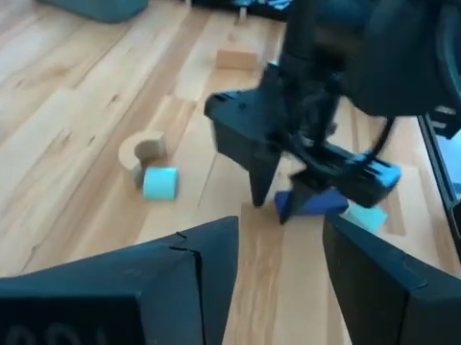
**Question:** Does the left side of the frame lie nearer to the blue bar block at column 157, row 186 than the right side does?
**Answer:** yes

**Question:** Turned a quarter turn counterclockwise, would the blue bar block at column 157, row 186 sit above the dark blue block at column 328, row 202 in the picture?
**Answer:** no

